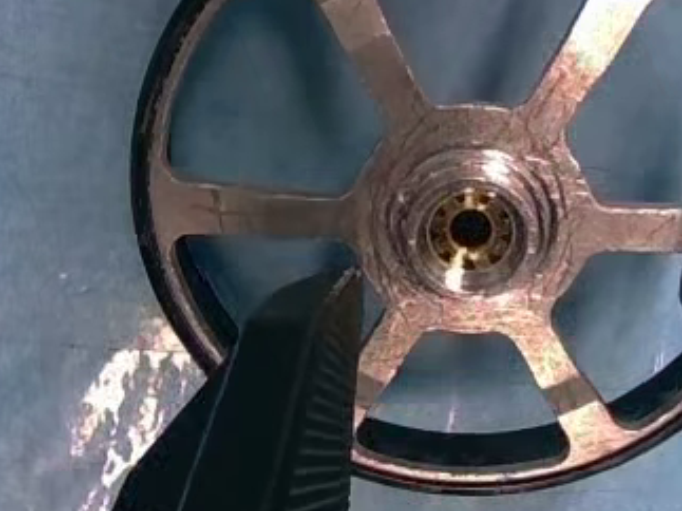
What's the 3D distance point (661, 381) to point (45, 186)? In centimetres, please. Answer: 9.2
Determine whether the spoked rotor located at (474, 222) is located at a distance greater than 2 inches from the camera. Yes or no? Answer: Yes.
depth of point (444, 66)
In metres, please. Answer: 0.123
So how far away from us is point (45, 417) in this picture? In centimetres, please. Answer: 13.4
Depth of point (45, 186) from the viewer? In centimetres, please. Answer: 12.1
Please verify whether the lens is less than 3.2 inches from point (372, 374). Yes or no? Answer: No.
